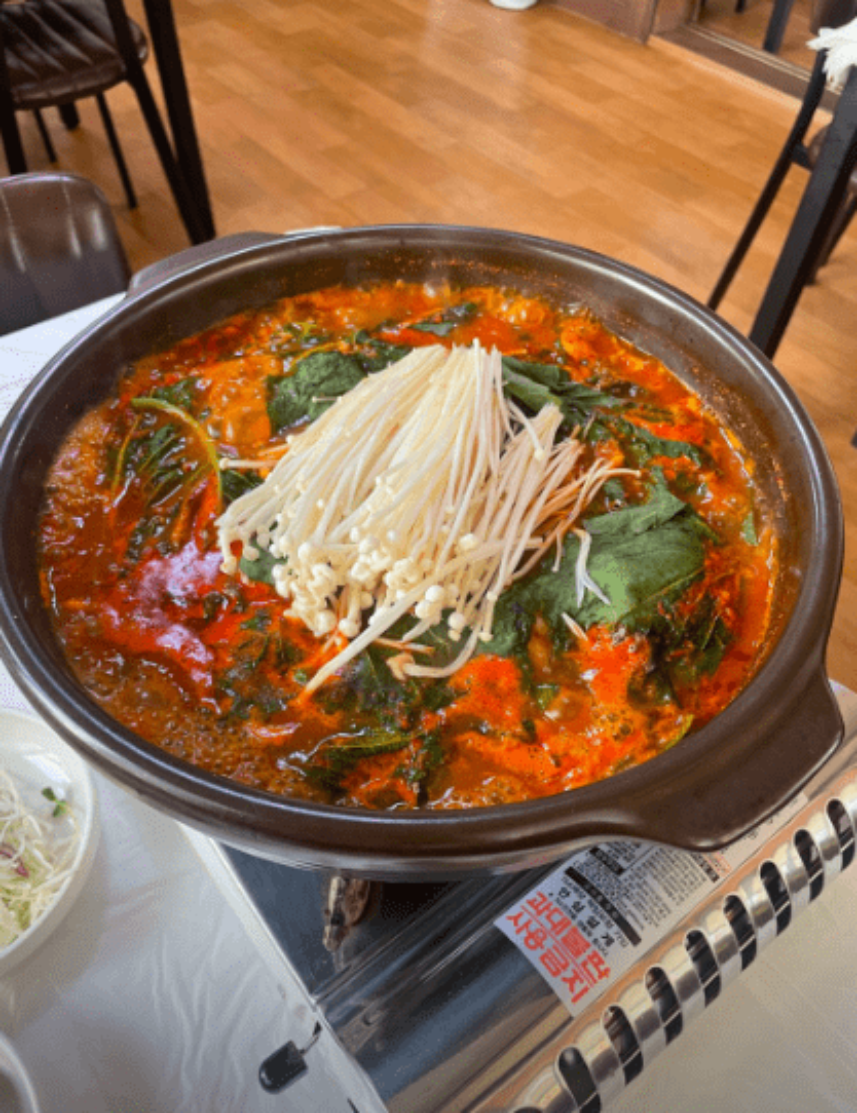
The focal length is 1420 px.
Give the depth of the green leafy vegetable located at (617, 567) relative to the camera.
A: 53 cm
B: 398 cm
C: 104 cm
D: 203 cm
A

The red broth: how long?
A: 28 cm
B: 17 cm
A

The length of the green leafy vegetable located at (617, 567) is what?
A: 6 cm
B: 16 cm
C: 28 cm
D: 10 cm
D

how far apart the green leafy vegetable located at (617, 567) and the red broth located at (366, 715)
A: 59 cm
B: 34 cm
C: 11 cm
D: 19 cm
C

